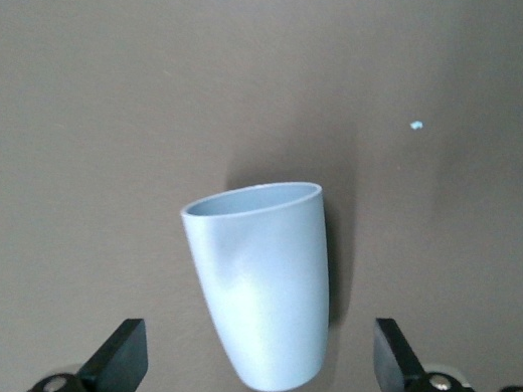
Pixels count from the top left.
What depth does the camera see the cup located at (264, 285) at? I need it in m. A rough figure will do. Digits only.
0.22

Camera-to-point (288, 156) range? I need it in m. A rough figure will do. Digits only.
0.26

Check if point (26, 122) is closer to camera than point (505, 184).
No

